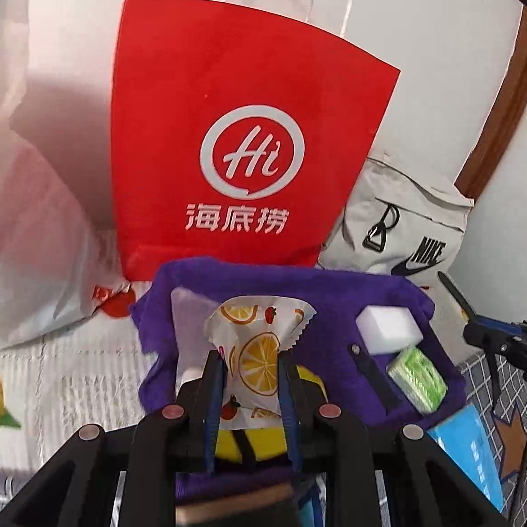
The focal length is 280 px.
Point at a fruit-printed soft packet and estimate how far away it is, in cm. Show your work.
Location: (249, 328)
Edge pixels: (226, 427), (267, 296)
Size in pixels = sqrt((267 - 226)^2 + (427 - 296)^2) = 137 px
Actual size ≈ 6.4 cm
Depth = focal length * actual size / size in pixels = 280 * 6.4 / 137 = 13.1 cm
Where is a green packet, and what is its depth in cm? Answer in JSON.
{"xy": [412, 371], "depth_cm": 25.5}
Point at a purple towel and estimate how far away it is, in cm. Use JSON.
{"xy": [337, 295], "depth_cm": 33.2}
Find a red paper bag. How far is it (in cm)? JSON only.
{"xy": [247, 117], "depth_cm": 17.5}
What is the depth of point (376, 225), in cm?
31.2
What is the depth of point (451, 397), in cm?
24.7
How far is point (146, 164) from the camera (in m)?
0.19
